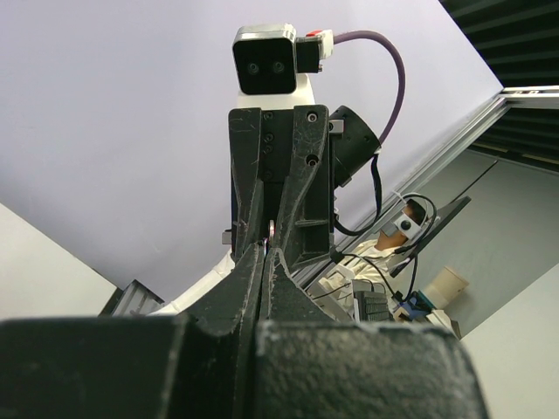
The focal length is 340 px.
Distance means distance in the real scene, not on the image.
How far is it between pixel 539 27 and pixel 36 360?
292.8 cm

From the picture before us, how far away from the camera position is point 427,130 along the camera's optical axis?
0.765 metres

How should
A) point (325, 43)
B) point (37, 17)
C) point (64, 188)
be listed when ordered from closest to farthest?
1. point (325, 43)
2. point (37, 17)
3. point (64, 188)

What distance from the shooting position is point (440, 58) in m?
0.723

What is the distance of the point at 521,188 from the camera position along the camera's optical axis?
3.198 metres

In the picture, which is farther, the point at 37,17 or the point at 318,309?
the point at 37,17

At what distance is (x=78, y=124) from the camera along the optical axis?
2.296ft

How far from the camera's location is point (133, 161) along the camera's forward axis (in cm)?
73.1

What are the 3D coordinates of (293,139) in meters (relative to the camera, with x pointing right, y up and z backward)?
(0.010, 0.046, -0.213)

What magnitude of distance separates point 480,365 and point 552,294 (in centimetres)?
63.5

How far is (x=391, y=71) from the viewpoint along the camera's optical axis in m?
0.725

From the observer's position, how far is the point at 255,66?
23.5cm

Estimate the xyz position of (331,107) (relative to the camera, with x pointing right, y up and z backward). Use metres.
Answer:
(0.116, 0.227, -0.736)

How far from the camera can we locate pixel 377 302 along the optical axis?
31.50 inches

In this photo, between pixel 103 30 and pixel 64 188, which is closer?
pixel 103 30

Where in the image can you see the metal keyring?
(272, 230)

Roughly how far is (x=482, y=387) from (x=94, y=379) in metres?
2.579

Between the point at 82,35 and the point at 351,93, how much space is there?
54.6cm
